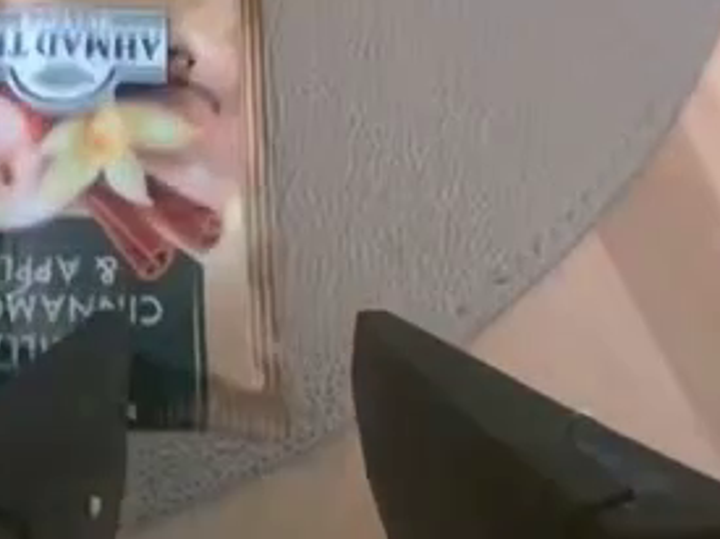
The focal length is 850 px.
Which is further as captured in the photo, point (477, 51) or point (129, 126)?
point (477, 51)

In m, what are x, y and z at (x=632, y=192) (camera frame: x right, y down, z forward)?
(0.042, -0.013, 0.148)

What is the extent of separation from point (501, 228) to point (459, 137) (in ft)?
0.053

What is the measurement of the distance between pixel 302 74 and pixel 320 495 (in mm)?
65

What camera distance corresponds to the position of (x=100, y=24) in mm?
130

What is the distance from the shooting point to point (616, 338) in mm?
141

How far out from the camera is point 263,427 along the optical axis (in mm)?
122

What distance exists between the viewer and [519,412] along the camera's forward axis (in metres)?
0.082

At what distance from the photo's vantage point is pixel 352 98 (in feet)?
0.454

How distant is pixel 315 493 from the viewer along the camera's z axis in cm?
12.4

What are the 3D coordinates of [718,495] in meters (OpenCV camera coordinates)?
(0.026, 0.017, 0.071)

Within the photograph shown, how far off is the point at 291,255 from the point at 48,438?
0.064 metres

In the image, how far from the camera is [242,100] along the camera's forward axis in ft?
0.431

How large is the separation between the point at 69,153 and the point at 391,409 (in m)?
0.062

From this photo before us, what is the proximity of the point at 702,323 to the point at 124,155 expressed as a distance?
0.302 feet

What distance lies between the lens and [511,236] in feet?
0.460

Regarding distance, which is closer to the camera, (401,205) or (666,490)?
(666,490)

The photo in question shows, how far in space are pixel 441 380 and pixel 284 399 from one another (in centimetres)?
4.1

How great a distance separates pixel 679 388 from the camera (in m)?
0.141

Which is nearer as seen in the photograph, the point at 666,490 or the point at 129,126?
the point at 666,490

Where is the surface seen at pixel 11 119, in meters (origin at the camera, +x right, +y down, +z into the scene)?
(-0.053, -0.023, 0.123)

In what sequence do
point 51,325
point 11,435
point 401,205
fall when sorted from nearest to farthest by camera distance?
point 11,435, point 51,325, point 401,205

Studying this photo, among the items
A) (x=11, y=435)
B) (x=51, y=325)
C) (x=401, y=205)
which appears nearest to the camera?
(x=11, y=435)
